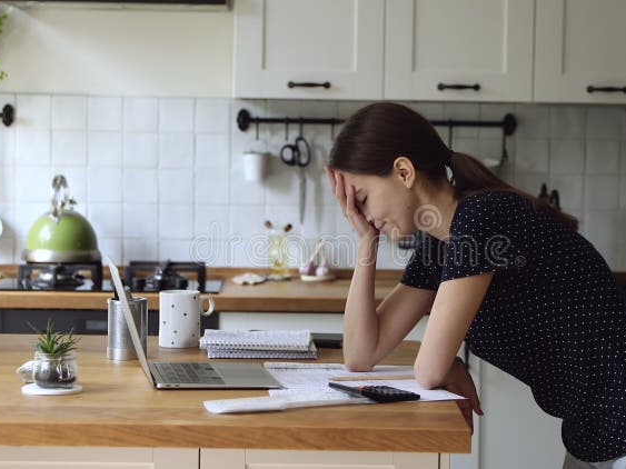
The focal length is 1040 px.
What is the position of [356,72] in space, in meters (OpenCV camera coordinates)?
(0.15, -0.55, 3.54)

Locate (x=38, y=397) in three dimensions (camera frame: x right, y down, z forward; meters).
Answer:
(-0.48, 0.28, 1.83)

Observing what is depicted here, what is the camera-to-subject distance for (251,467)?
66.5 inches

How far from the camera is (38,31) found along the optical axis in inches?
155

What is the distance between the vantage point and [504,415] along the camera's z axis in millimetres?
3411

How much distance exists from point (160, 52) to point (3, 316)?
1.17 metres

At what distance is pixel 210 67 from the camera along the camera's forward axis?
3.94m

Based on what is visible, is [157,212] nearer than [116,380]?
No

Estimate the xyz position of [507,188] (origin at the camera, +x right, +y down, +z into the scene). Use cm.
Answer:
(37, -9, 199)

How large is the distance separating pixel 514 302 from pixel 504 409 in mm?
1608

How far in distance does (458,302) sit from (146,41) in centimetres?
242

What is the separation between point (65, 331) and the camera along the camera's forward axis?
11.1ft

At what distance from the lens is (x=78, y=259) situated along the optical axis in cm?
367

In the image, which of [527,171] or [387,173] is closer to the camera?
[387,173]

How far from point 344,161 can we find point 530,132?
2.09 metres

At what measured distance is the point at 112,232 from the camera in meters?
3.99

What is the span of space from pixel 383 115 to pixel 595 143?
220cm

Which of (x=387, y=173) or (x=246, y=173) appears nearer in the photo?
(x=387, y=173)

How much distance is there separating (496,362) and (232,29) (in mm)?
2298

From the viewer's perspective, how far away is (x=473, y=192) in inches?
78.4

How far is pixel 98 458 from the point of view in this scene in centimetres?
170
